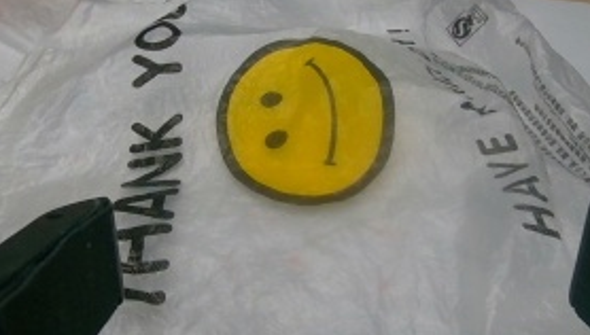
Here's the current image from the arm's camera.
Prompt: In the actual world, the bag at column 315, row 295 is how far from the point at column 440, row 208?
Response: Close to 69 millimetres.

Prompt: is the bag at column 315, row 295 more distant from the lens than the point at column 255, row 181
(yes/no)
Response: no

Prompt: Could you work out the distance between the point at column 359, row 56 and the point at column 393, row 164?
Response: Close to 75 millimetres.

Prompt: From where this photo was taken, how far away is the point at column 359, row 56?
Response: It's about 260 millimetres away.

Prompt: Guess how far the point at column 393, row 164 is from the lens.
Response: That's 217 millimetres.

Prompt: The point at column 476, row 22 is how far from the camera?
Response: About 268 millimetres from the camera.

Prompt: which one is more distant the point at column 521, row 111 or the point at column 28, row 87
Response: The point at column 28, row 87 is further.

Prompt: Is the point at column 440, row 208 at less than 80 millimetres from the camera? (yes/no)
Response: no

